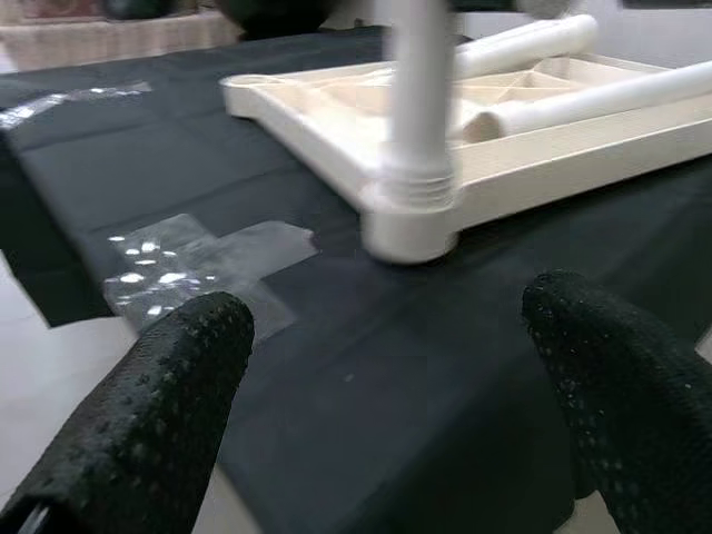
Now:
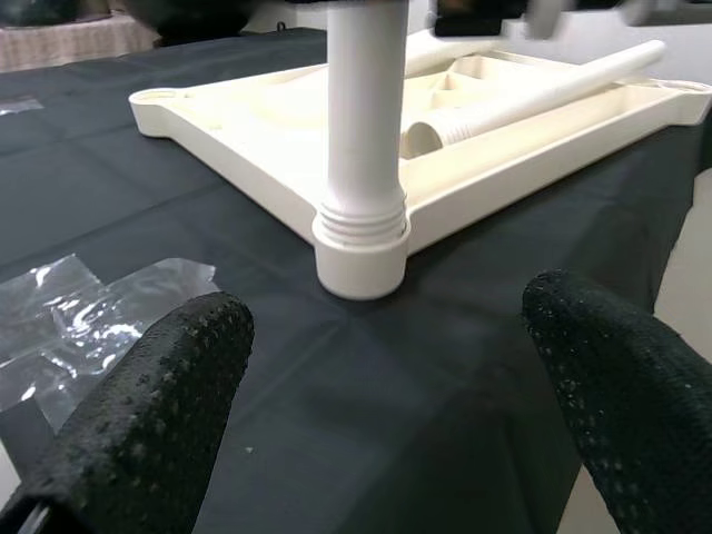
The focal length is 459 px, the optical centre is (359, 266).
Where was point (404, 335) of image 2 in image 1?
[482, 298]
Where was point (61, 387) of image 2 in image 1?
hidden
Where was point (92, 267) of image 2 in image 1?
[205, 223]
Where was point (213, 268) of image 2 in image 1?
[309, 232]
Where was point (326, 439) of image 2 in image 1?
[414, 374]
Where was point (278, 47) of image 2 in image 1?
[356, 43]
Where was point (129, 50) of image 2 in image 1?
[214, 44]
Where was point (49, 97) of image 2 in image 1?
[154, 81]
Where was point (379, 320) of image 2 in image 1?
[459, 285]
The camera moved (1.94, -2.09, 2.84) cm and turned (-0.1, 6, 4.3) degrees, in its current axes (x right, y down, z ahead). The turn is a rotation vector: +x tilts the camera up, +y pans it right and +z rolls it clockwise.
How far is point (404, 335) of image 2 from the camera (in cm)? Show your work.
In image 1: (482, 298)
Lens distortion: small
Corrected for the turn = (482, 298) rotated by (0.1, -6, -4.3) degrees = (434, 289)
Parallax in y = 289 - 335 = -46 px
Pixels from centre = 289 - 266 = 23 px
Depth = (focal length * move down - pixels from centre * move ahead) / parallax = (459 * (-2.09) - 23 * 2.84) / (-46) = (-959.31 - 65.32) / (-46) = -1024.63 / (-46) = 22.3 cm
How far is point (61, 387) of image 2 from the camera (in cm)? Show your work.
In image 1: hidden, so can't triangulate
Depth ~ 19.9 cm
